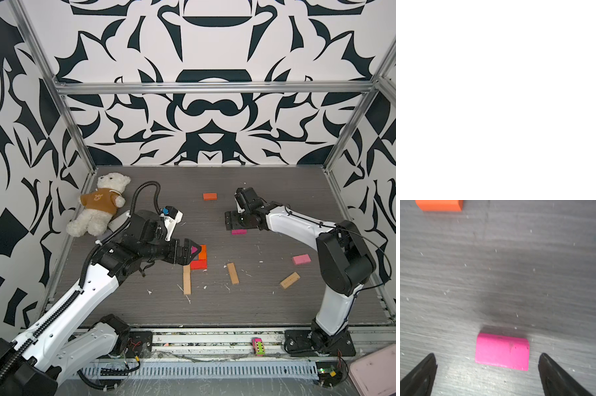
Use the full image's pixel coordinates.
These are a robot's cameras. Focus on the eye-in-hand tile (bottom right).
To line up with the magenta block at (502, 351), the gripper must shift right.
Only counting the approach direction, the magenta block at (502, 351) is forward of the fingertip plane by 2.7 centimeters.
